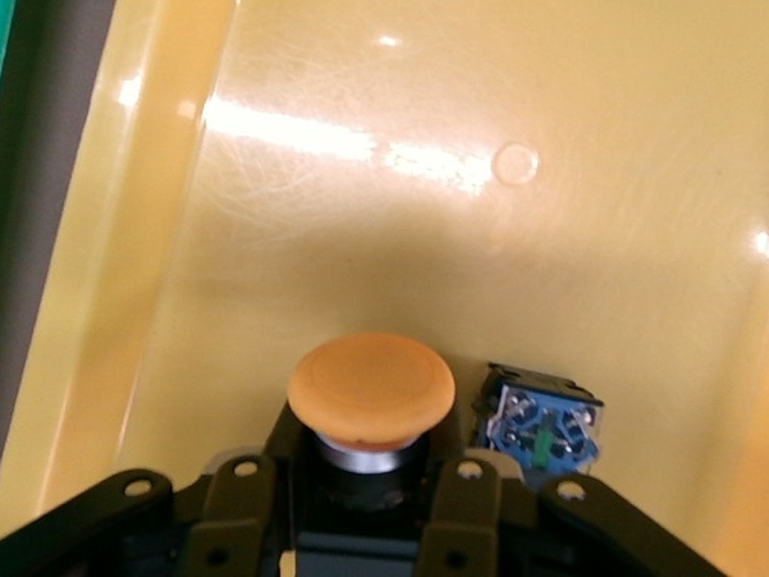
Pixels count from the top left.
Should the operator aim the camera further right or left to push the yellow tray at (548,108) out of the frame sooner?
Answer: left
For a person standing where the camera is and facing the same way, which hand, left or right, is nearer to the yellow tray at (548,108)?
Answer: right
